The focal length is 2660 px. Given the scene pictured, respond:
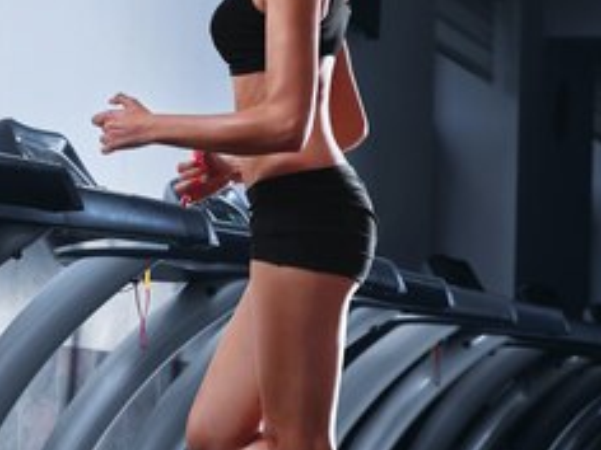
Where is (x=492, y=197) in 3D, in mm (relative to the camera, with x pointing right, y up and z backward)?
(819, 119, -11334)

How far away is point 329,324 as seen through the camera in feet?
12.1

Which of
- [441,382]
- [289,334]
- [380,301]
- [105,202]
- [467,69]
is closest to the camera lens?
[289,334]

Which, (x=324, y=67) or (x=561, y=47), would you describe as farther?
(x=561, y=47)

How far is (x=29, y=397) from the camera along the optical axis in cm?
643

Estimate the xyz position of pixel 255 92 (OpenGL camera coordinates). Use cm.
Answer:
(-6, 19, -373)

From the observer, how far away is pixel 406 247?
993cm

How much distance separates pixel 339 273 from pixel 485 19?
308 inches

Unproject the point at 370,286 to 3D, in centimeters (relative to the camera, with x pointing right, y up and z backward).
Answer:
(16, -14, -597)

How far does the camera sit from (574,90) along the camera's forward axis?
12508 millimetres

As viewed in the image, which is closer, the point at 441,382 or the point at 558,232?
the point at 441,382

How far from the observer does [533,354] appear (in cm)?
798

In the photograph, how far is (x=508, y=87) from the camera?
11458mm

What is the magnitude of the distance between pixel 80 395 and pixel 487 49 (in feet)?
19.8

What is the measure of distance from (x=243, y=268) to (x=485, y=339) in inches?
92.3

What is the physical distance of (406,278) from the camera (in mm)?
6339

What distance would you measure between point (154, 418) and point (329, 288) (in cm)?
247

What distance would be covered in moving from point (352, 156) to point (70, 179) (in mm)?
4974

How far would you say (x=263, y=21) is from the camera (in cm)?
371

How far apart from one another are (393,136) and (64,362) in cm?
329

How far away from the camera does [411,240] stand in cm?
999

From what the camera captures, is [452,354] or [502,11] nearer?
[452,354]

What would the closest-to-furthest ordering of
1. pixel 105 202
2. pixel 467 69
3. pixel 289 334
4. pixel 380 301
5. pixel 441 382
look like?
pixel 289 334 < pixel 105 202 < pixel 380 301 < pixel 441 382 < pixel 467 69
